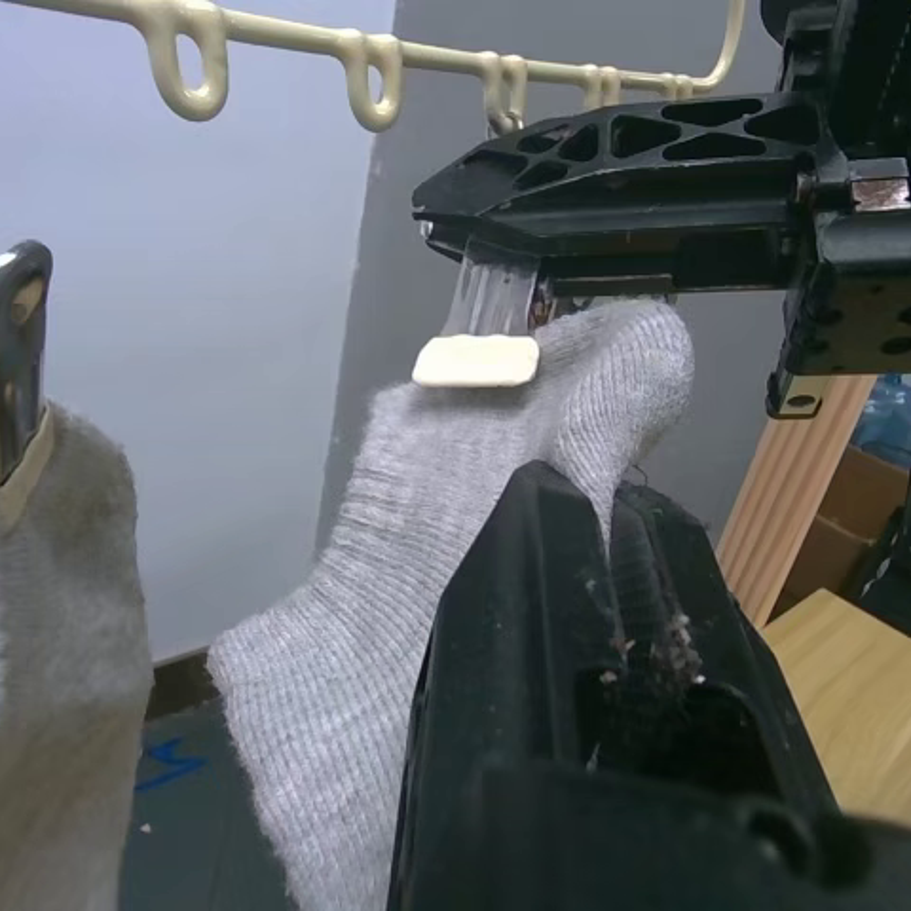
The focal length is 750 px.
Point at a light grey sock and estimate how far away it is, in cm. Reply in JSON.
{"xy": [316, 674], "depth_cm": 9.8}
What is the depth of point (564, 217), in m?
0.125
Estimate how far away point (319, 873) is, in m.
0.080
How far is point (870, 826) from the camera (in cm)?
4.9
